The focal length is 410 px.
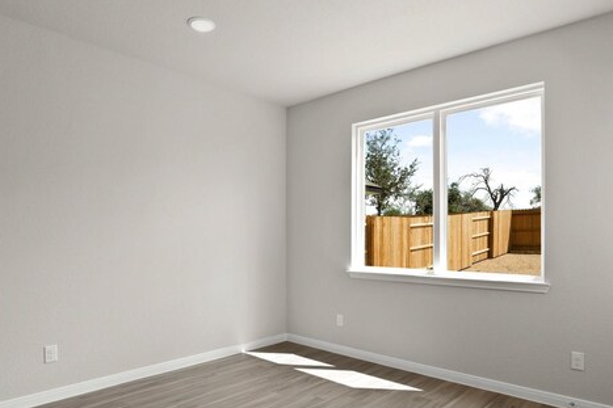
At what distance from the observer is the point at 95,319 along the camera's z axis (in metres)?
3.41

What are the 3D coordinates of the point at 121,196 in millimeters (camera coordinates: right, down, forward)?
(-1557, -56, 3638)

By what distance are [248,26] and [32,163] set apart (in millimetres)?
1870

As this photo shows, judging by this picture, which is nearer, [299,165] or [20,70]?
[20,70]

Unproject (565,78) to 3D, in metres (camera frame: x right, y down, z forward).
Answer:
(1.87, -0.91, 2.90)

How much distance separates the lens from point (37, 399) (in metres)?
3.07

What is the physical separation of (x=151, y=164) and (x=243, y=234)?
3.86 ft

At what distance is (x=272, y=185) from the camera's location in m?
4.82

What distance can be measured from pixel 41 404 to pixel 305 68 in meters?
3.42

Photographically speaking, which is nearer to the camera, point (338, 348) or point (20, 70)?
point (20, 70)

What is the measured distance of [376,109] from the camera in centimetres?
414

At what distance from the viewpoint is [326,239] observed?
14.7 ft

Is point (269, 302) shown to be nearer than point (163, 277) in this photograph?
No

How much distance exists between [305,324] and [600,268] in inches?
118

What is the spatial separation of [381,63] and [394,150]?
2.78 ft

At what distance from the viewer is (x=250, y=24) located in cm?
311

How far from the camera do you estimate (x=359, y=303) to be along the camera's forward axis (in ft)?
13.5

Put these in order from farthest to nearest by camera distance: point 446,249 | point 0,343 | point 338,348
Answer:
point 338,348
point 446,249
point 0,343

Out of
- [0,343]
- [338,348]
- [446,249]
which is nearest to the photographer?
[0,343]

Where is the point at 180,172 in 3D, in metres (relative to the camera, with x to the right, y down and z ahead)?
(-1.18, -0.29, 4.02)

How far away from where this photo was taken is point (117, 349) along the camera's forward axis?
3506 mm

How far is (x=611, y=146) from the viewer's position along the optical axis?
8.69 feet

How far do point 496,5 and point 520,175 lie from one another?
1.25m
